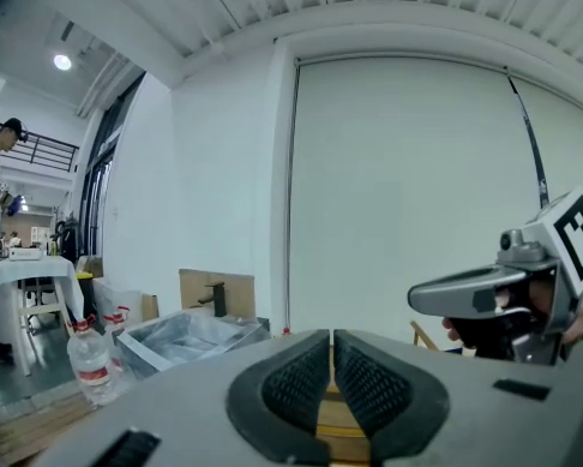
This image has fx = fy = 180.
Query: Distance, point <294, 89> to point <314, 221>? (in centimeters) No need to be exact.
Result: 101
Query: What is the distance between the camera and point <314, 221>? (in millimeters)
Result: 1008
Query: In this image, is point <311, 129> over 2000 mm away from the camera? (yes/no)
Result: no
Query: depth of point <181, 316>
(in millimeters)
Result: 878
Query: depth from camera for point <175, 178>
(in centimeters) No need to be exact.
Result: 126
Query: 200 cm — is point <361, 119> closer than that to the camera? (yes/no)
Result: yes
